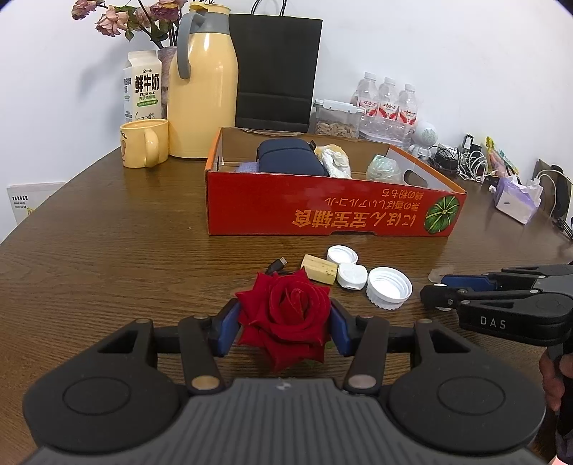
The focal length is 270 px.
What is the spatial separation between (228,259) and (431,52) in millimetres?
817

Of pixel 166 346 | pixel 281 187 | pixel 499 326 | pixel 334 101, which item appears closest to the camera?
pixel 166 346

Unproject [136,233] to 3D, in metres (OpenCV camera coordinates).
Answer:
(-0.163, -0.007, 0.261)

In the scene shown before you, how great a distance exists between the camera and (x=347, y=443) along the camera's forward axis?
0.130ft

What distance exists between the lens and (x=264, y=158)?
29.0 cm

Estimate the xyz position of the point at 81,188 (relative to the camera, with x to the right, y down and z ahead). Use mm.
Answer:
(-335, -83, 340)

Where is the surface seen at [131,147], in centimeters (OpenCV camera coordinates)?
(-27.0, -16.1, 39.5)

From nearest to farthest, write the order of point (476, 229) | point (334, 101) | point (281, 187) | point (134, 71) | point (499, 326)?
point (499, 326) → point (281, 187) → point (476, 229) → point (134, 71) → point (334, 101)

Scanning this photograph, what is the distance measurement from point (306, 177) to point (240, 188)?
61mm

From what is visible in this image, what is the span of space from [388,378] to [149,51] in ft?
2.283

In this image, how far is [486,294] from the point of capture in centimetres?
14.9

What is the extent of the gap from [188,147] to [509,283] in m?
0.520

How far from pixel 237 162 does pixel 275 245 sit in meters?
0.240

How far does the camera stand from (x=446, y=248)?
307 mm

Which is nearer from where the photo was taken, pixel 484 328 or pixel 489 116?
pixel 484 328

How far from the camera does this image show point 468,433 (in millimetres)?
34

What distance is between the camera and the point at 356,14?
0.511m

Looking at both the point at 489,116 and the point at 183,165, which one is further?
the point at 489,116

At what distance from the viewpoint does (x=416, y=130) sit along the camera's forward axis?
65.9 centimetres

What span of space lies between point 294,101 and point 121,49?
21.13 inches

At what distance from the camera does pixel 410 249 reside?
29.4 centimetres

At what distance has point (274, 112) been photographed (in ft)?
1.859

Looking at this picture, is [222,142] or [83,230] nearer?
[83,230]
